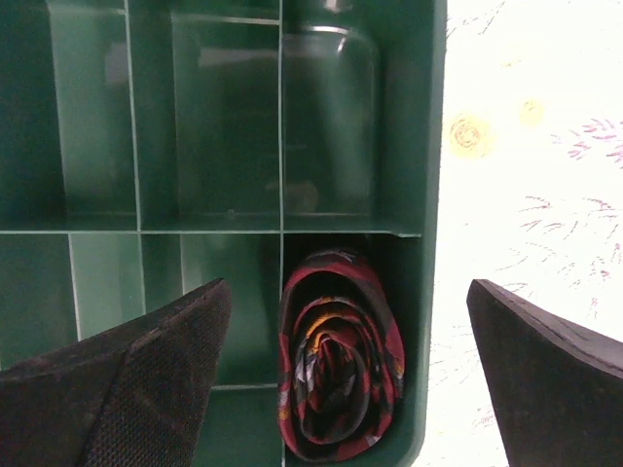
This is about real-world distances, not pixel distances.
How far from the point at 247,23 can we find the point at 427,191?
146 millimetres

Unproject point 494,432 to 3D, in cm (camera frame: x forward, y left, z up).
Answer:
(28.4, -12.9, -14.1)

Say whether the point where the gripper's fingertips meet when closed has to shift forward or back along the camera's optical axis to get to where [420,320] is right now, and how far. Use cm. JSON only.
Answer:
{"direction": "forward", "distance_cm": 3.0}

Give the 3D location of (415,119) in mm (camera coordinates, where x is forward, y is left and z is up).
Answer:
(184, -46, 51)

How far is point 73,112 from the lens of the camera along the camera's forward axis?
239 mm

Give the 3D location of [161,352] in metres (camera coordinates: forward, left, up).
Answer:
(0.100, 0.034, -0.027)

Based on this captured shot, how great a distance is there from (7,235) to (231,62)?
0.451ft

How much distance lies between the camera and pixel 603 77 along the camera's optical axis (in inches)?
9.89

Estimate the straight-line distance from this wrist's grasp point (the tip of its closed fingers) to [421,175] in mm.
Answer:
60

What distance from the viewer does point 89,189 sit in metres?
0.25

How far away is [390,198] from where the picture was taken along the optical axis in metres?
0.23

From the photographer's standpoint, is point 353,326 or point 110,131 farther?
point 110,131

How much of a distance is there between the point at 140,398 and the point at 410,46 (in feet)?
0.59

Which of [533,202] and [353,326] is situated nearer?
[353,326]

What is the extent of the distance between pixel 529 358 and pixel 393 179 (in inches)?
5.37

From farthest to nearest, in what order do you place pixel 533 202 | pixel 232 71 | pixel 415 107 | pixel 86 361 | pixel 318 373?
pixel 533 202 > pixel 232 71 > pixel 318 373 > pixel 415 107 > pixel 86 361

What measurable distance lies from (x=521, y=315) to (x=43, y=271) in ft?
0.73

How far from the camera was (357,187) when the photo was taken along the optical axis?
25.3cm

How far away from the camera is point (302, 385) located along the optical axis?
0.666 ft

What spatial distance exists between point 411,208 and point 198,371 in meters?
0.11

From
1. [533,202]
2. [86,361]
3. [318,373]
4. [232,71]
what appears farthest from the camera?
[533,202]

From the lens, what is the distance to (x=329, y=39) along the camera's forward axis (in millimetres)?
240

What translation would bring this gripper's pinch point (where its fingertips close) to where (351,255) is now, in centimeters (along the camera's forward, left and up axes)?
(5.1, -0.6, 1.0)

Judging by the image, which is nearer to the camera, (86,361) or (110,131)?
(86,361)

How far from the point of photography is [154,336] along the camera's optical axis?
97mm

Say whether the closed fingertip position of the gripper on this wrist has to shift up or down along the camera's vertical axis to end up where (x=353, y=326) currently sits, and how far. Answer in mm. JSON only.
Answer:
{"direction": "down", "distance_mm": 25}

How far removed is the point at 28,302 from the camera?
0.21 meters
